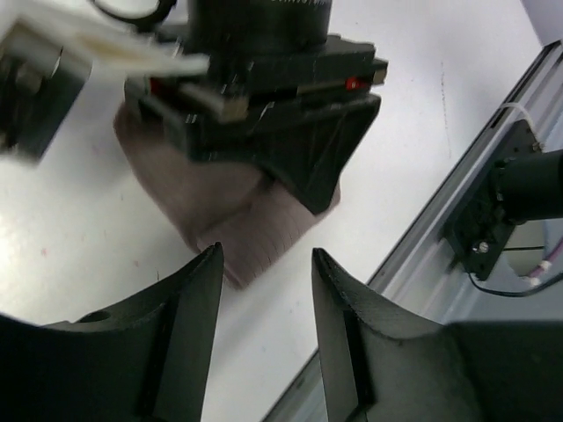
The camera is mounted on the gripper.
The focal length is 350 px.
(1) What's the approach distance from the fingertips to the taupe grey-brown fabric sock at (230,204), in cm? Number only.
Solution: 5.6
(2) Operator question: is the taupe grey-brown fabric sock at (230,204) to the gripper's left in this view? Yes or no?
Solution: Yes.
